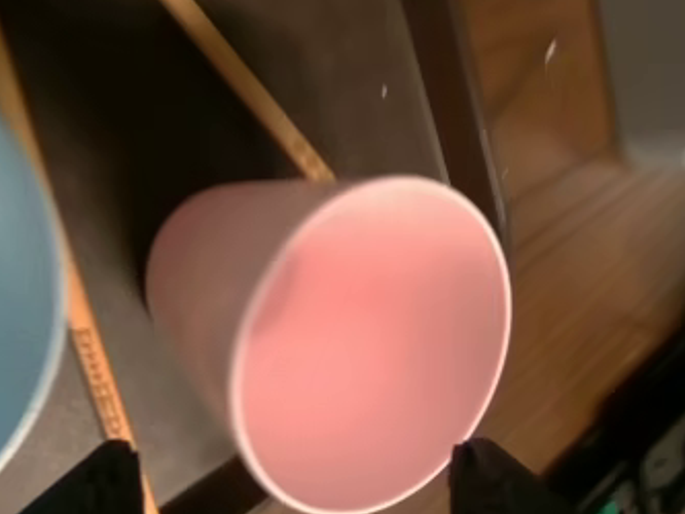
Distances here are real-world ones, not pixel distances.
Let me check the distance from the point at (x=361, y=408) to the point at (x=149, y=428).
The actual distance between the point at (x=361, y=408) and the point at (x=149, y=428) is close to 2.9 in.
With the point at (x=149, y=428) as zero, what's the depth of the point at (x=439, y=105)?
The point at (x=439, y=105) sits deeper in the scene than the point at (x=149, y=428), by 1.6 in.
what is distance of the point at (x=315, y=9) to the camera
In camera coordinates, the point at (x=315, y=9) has a depth of 8.6 in.
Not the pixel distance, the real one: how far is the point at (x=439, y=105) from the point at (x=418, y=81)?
The estimated distance from the point at (x=418, y=81) to the point at (x=439, y=105) is 0.5 in.
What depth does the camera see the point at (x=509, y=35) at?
The estimated depth of the point at (x=509, y=35) from the camera is 10.8 in.
